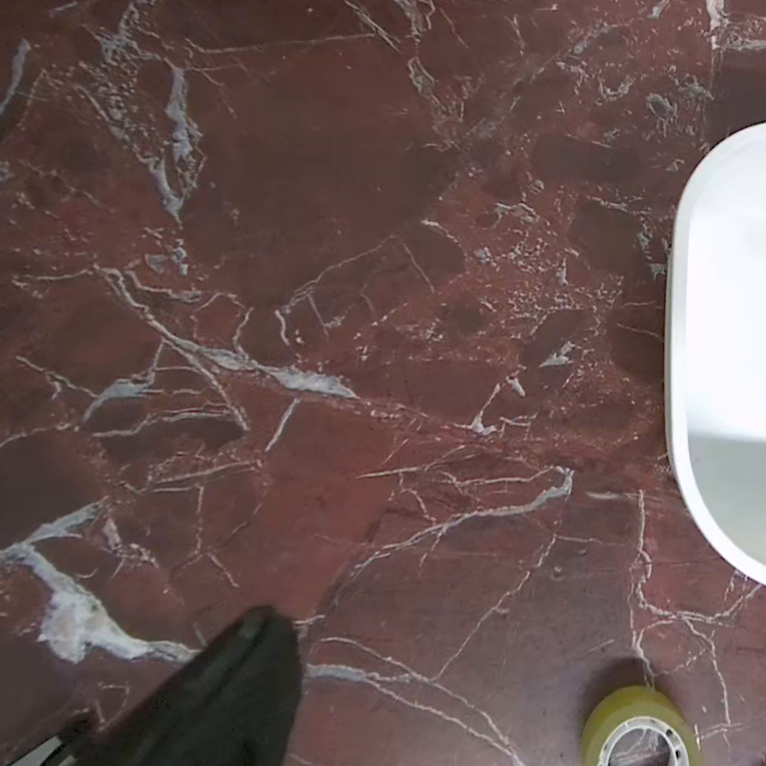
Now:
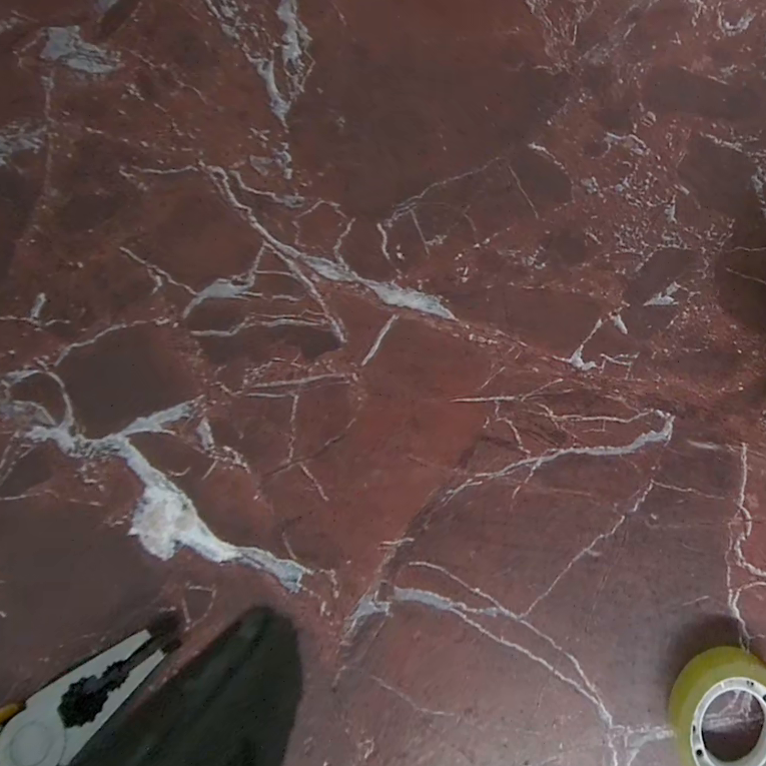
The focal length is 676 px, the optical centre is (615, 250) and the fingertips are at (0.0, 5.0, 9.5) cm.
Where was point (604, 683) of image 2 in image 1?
[517, 734]
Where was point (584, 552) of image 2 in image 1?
[492, 610]
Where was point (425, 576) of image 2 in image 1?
[337, 650]
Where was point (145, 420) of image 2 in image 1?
[50, 526]
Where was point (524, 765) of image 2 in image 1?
out of view
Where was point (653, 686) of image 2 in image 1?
[564, 732]
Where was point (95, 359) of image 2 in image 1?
out of view
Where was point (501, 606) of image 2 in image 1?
[413, 671]
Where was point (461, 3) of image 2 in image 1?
[349, 89]
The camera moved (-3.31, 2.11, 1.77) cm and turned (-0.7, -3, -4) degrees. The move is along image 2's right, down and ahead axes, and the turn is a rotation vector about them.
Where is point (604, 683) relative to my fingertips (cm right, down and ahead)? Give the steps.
Same point in image 1: (517, 734)
Lens distortion: small
Without the rotation = (517, 734) rotated by (0.7, 3, 4) degrees = (521, 711)
Parallax in x = 521 - 604 = -83 px
Pixels from centre = 521 - 615 = -94 px
Depth = (focal length * move right - pixels from centre * move ahead) / parallax = (676 * (-3.31) - (-94) * 1.77) / (-83) = (-2237.56 - (-166.38)) / (-83) = -2071.18 / (-83) = 25.0 cm
Right of the camera: about -0.4 cm
Down from the camera: about 15.1 cm
From the fingertips = (right, down, depth) - fingertips = (-0.4, 15.1, 25.0) - (0.0, 5.0, 9.5) = (-0.4, 10.1, 15.5) cm
Between the fingers? no
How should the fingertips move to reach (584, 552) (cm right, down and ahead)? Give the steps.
Same point in image 1: (492, 610)
Lens distortion: small
Without the rotation = (492, 610) rotated by (0.7, 3, 4) degrees = (505, 588)
Parallax in x = 505 - 584 = -79 px
Pixels from centre = 505 - 615 = -110 px
Depth = (focal length * move right - pixels from centre * move ahead) / parallax = (676 * (-3.31) - (-110) * 1.77) / (-79) = (-2237.56 - (-194.7)) / (-79) = -2042.86 / (-79) = 25.9 cm
Right of the camera: about -1.2 cm
Down from the camera: about 10.8 cm
From the fingertips = (right, down, depth) - fingertips = (-1.2, 10.8, 25.9) - (0.0, 5.0, 9.5) = (-1.2, 5.8, 16.4) cm
Between the fingers? no
